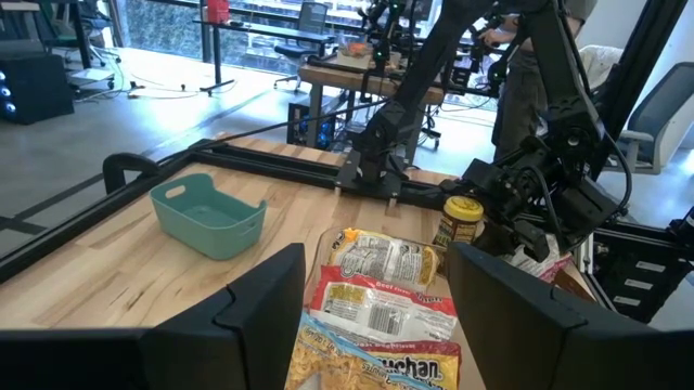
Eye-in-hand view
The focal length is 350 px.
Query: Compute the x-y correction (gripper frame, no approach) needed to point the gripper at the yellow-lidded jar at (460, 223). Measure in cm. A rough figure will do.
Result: Right: 14 cm, down: 14 cm
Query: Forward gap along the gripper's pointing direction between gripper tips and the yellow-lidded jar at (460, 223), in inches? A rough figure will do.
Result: 14 in
